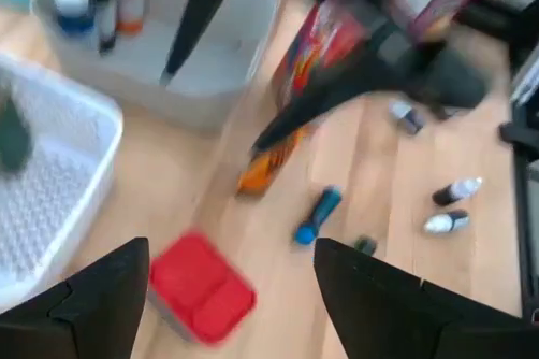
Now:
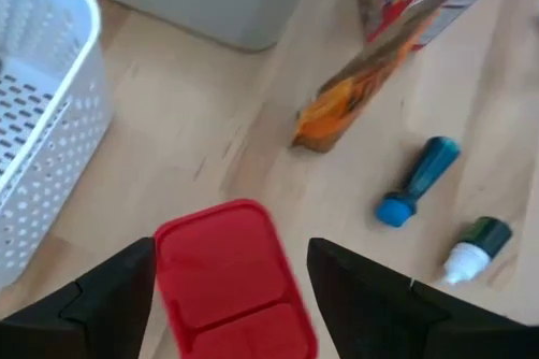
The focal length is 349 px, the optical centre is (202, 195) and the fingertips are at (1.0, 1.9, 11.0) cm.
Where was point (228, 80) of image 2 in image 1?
[192, 154]
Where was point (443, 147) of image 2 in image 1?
[332, 193]
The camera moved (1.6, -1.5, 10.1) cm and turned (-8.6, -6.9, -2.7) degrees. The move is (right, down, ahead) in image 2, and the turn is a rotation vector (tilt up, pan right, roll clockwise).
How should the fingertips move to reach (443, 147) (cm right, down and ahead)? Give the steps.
In image 1: (332, 193)
Lens distortion: small
Corrected for the turn = (332, 193) rotated by (8.6, 6.9, 2.7) degrees = (385, 146)
Parallax in x = 385 − 443 = -58 px
Pixels from centre = 385 − 202 = 183 px
Depth = (focal length × move right − pixels from centre × move ahead) ÷ parallax = (349 × 1.6 − 183 × 10.1) ÷ (-58) = (558.4 − 1848.3) ÷ (-58) = -1289.9 ÷ (-58) = 22.2 cm
Right of the camera ≈ 15.6 cm
Down from the camera ≈ -3.1 cm
Offset = (right, down, depth) − fingertips = (15.6, -3.1, 22.2) − (1.0, 1.9, 11.0) = (14.6, -5.0, 11.2) cm
Between the fingers? no
